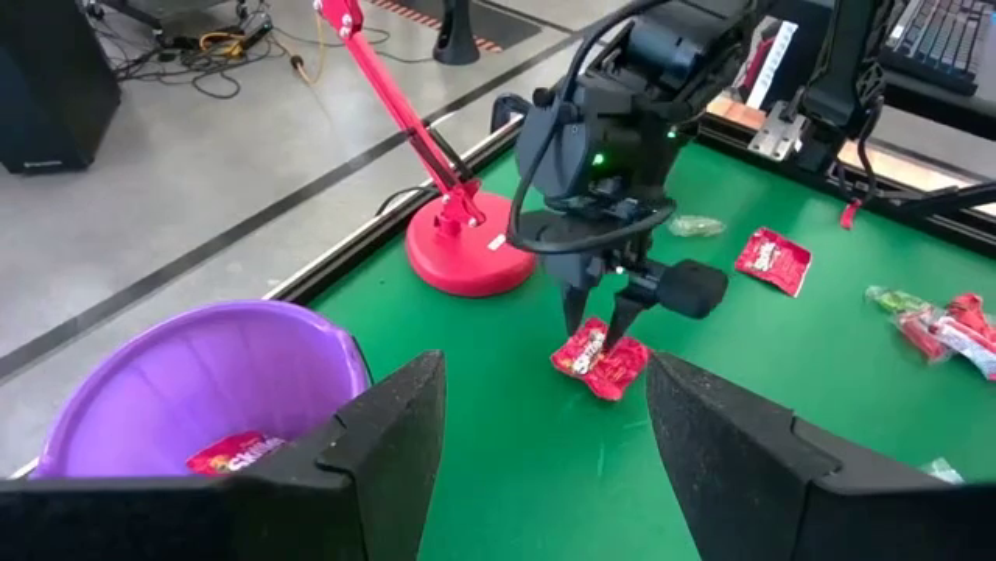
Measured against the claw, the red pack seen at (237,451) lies left.
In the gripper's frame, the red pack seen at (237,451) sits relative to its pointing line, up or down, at 171 mm down.
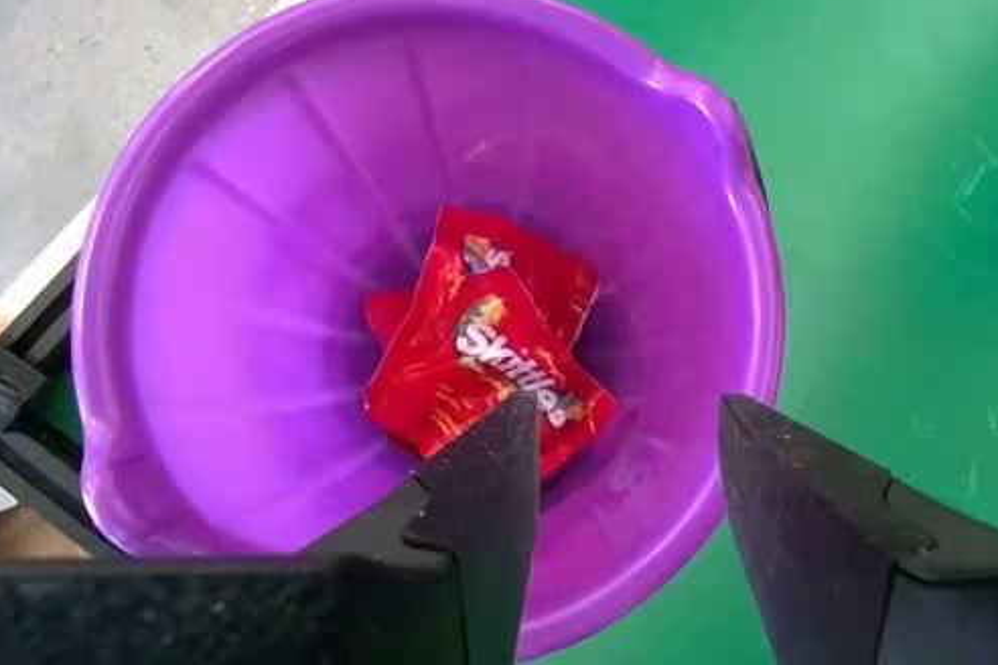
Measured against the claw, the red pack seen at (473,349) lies left.
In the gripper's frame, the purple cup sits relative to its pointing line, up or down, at 48 mm up.
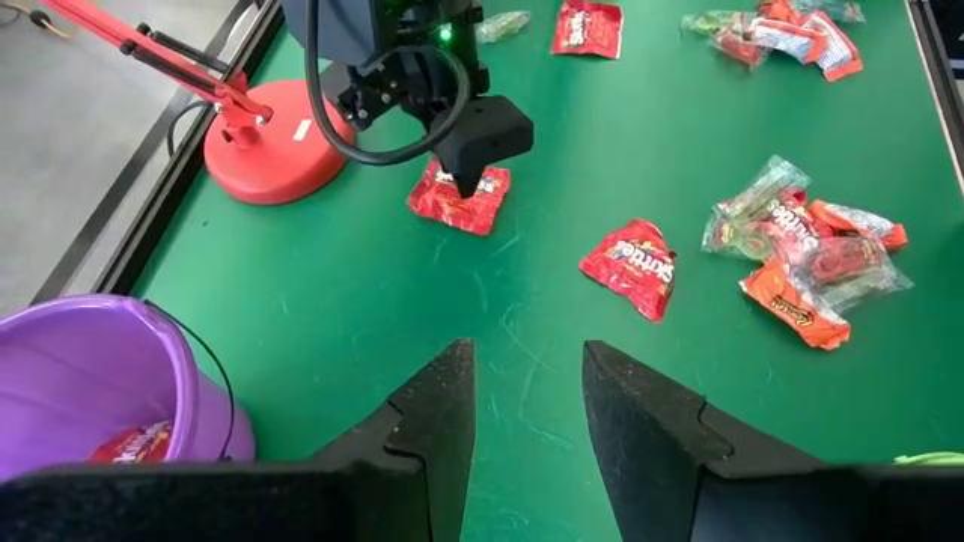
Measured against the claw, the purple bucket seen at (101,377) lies left.
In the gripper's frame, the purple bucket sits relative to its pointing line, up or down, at 119 mm down.
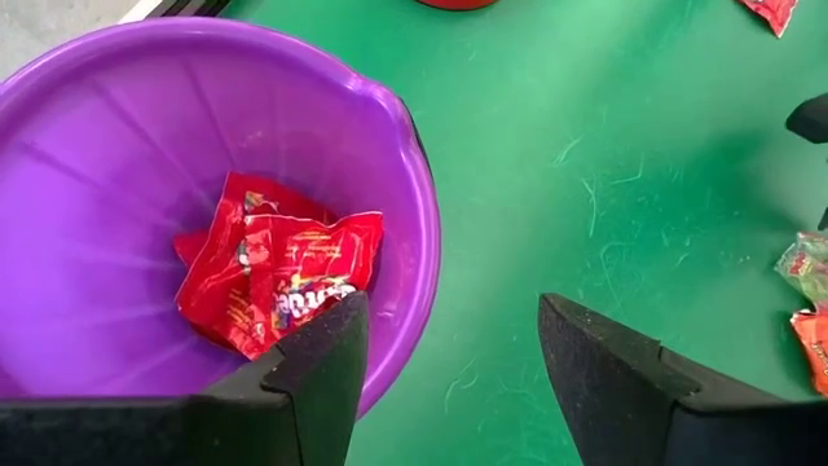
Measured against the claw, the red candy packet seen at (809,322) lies right.
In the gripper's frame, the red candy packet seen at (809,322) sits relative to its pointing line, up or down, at 137 mm down.
